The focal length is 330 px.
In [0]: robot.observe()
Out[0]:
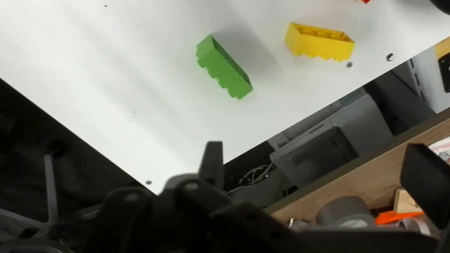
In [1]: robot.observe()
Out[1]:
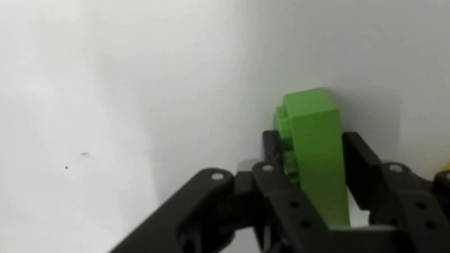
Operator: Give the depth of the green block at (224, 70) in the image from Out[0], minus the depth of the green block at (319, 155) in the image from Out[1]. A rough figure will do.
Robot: 20 centimetres
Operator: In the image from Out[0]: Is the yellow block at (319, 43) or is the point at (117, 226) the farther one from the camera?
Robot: the yellow block at (319, 43)
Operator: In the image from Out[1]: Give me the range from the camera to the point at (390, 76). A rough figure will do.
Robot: 15 centimetres
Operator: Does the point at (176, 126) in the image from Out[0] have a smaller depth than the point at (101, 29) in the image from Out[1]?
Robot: no
